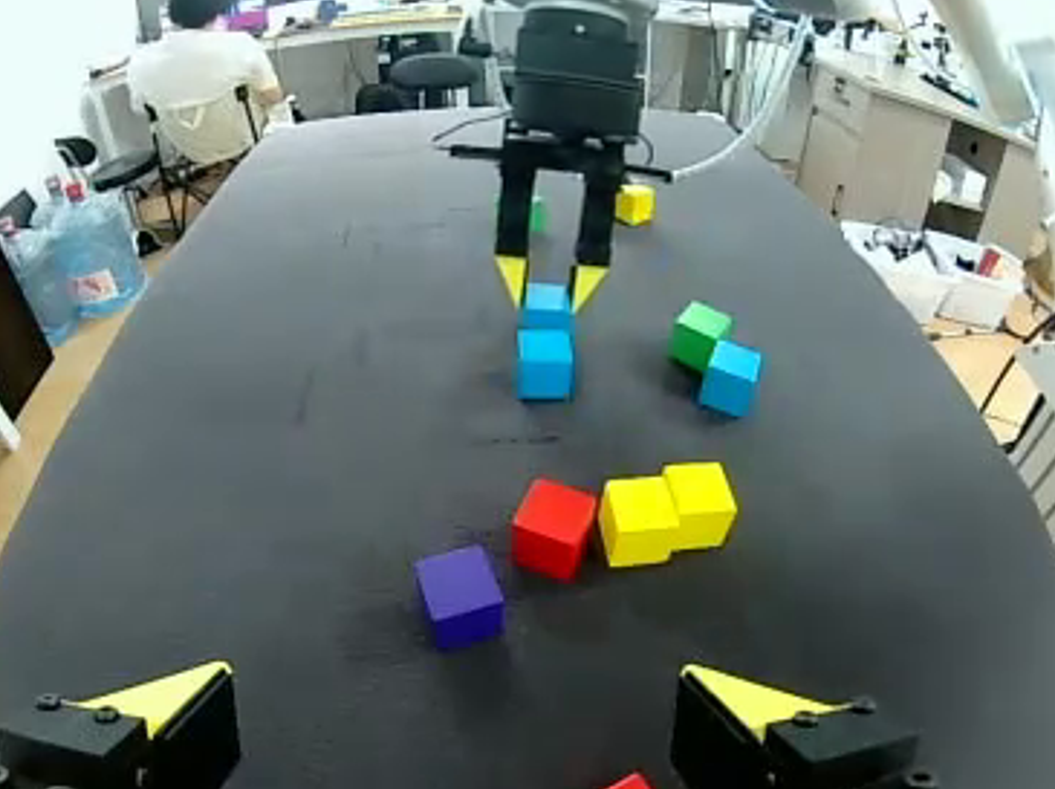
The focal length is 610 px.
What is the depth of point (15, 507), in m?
1.308
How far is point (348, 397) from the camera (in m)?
0.374
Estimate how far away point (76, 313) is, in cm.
185.6
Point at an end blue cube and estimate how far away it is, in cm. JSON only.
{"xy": [544, 302], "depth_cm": 37.6}
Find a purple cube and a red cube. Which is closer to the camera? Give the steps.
Purple cube: pixel (461, 591), depth ≈ 24.5 cm
Red cube: pixel (556, 512), depth ≈ 27.0 cm
Comparison: 24.5 < 27.0
Closer: purple cube
